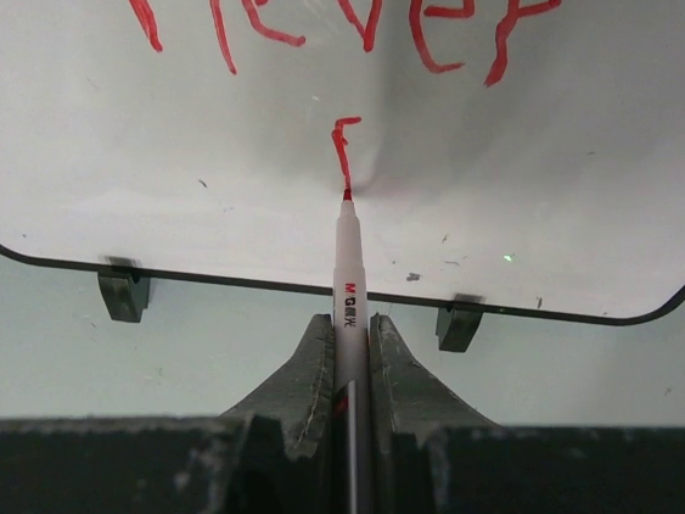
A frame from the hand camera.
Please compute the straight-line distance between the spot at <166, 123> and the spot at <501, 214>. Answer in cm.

12.2 cm

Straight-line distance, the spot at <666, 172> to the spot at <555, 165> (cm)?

3.7 cm

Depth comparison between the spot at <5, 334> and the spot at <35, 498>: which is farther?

The spot at <5, 334>

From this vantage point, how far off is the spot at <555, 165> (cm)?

17.4 cm

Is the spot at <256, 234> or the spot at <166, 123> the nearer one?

The spot at <166, 123>

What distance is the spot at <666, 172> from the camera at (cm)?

17.2 cm

